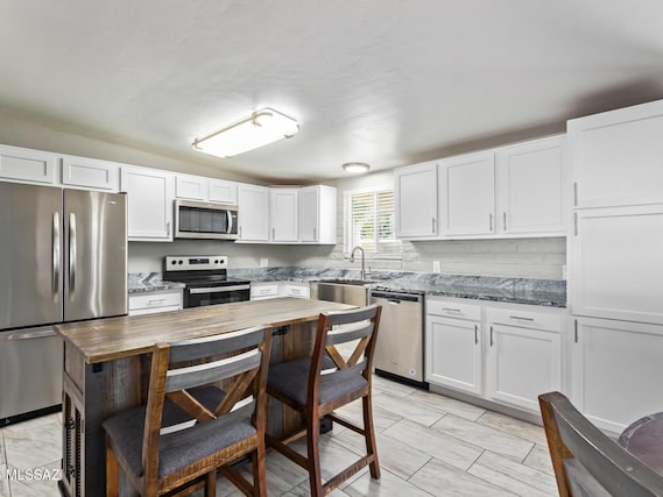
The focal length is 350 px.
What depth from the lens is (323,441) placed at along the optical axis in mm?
2368

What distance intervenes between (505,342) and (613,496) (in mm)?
2589

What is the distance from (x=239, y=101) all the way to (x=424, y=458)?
8.98 ft

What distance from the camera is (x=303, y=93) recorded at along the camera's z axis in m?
2.48

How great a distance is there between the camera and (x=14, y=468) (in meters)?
2.10

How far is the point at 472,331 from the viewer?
295 centimetres

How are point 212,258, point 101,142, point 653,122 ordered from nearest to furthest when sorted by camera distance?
point 653,122 < point 101,142 < point 212,258

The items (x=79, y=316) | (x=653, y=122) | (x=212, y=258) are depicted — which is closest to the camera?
(x=653, y=122)

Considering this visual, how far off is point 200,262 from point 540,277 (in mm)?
3694

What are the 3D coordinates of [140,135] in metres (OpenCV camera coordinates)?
(-1.83, -1.08, 3.37)

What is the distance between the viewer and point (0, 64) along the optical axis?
7.01 ft

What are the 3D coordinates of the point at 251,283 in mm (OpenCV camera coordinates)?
(-992, 430, 4341)

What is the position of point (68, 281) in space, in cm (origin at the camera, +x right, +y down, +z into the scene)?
(-210, 26, 282)

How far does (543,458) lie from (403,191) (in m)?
2.56

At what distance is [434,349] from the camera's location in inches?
126

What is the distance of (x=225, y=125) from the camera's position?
3.05m

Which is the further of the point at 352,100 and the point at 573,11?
the point at 352,100

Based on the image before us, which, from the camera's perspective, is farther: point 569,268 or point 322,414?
point 569,268

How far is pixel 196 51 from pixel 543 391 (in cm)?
326

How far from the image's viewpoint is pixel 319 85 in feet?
7.73

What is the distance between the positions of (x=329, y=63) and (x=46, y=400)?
3236 millimetres

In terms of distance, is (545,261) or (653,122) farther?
(545,261)

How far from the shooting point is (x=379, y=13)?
164 centimetres
